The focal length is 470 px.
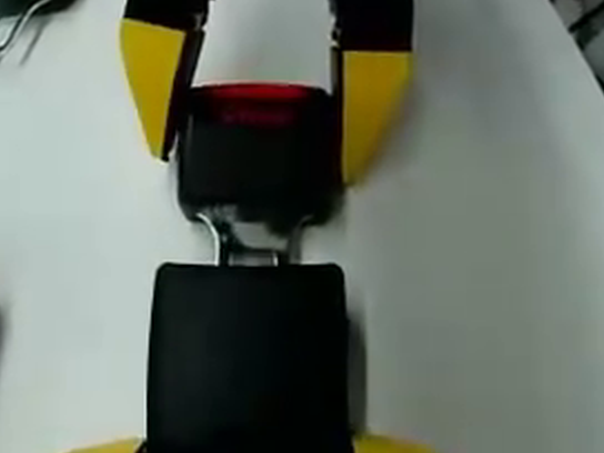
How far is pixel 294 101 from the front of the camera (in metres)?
0.14

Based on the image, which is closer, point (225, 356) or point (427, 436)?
point (225, 356)

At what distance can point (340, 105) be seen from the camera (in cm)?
13.9

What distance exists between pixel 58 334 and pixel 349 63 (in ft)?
0.40

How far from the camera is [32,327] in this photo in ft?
0.42

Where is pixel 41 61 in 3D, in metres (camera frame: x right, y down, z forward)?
(-0.115, -0.074, 0.177)

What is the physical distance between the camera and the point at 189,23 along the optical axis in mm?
125

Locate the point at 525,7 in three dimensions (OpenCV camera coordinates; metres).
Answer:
(0.124, -0.115, 0.214)

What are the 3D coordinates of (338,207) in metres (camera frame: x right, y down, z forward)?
(0.012, -0.006, 0.154)

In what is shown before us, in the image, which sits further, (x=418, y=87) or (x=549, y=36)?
(x=549, y=36)

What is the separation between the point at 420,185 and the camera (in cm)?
16.0

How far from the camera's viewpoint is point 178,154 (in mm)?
142

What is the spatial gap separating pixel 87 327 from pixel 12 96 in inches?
4.37

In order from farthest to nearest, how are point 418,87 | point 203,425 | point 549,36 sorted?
point 549,36
point 418,87
point 203,425

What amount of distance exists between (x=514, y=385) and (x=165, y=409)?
0.10 meters

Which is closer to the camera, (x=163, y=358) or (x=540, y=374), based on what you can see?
(x=163, y=358)

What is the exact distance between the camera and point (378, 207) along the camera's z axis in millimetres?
155

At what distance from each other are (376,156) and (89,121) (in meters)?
0.11

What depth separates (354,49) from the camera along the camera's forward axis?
0.425ft

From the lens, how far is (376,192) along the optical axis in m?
0.16

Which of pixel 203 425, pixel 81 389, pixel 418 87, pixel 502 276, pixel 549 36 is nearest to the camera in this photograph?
pixel 203 425

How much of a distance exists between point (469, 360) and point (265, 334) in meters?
0.07

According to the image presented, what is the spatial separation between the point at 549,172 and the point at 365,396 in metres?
0.11
